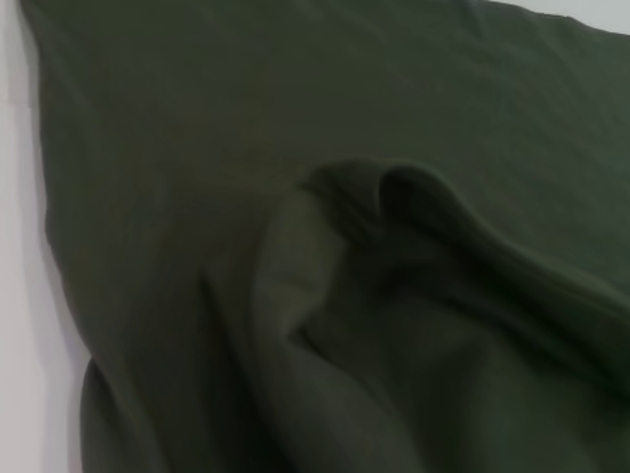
Question: Can you tell how far the spot at 584,31 is from the camera? [inches]
Answer: roughly 22.2 in

Question: distance camera the spot at 282,410
[inches]
Answer: roughly 9.8 in

Question: From the camera's viewpoint, is the spot at 299,258 closer in than the spot at 305,64?
Answer: yes

Question: What's the distance between the spot at 282,410 and the spot at 65,203? [inches]
Answer: roughly 3.9 in

Question: farther from camera: the spot at 176,133 or the spot at 65,203?
Answer: the spot at 176,133

Question: Estimate the camera's range to the spot at 34,242. [inches]
Answer: roughly 10.2 in

